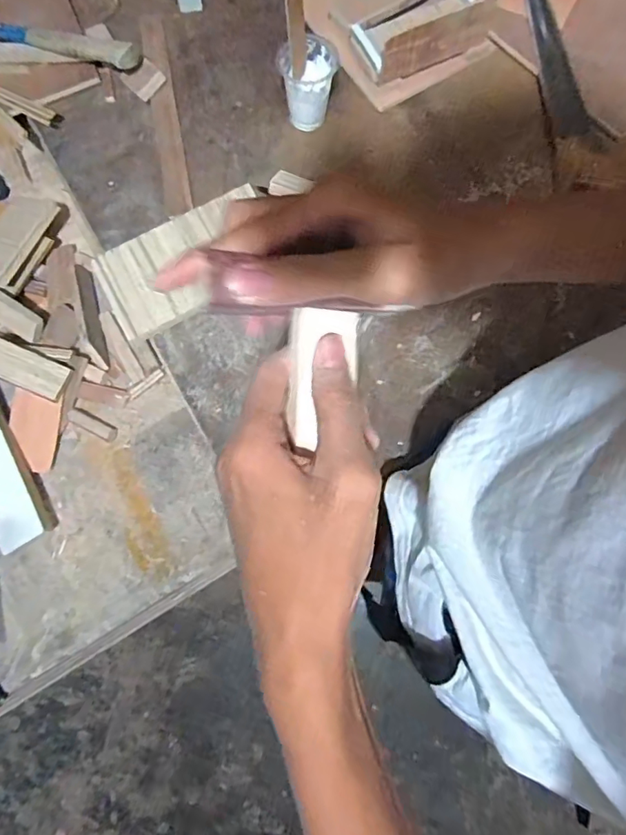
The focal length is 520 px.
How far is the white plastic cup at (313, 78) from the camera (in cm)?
63.7
